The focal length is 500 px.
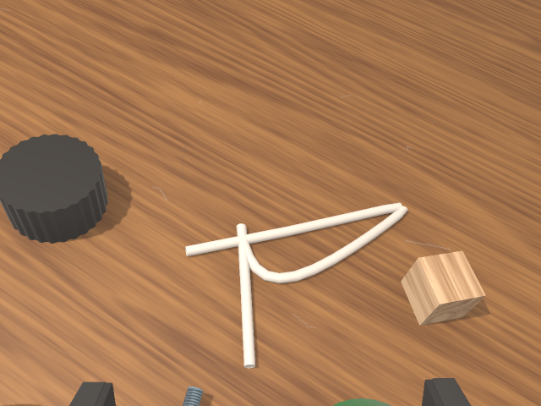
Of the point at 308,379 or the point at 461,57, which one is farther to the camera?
the point at 461,57

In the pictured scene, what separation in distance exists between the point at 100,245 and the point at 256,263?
0.090 meters

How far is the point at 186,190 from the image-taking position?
0.320m

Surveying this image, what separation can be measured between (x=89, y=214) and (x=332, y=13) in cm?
29.8

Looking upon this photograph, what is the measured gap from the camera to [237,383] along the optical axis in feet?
0.831

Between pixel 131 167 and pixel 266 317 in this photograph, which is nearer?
pixel 266 317

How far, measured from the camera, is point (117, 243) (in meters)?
0.291

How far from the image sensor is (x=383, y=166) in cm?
35.6

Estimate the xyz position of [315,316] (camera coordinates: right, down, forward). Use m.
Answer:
(0.025, 0.063, 0.281)

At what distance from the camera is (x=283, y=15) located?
448 millimetres

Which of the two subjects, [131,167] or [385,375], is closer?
[385,375]

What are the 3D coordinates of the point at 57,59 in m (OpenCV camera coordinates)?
(-0.158, -0.107, 0.375)

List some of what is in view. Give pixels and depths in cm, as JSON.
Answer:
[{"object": "cap", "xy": [52, 188], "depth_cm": 27.1}, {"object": "cube", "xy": [441, 288], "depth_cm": 27.0}]

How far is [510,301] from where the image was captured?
0.304 m

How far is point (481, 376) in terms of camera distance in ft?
0.896

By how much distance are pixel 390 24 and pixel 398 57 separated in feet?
0.161

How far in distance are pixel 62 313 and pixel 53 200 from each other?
0.060m

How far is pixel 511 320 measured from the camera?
296 mm
